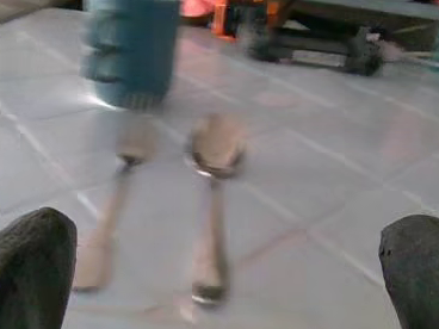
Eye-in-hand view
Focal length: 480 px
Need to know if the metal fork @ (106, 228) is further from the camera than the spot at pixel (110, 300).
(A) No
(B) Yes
B

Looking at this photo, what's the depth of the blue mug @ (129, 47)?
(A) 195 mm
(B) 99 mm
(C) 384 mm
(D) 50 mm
C

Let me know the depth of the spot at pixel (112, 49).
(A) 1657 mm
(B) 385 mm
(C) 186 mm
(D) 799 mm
B

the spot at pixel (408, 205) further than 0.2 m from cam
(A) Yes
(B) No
A

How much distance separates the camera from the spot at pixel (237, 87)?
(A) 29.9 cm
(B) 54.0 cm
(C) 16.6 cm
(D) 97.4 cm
B

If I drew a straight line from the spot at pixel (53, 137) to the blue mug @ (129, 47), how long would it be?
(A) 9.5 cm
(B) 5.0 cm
A

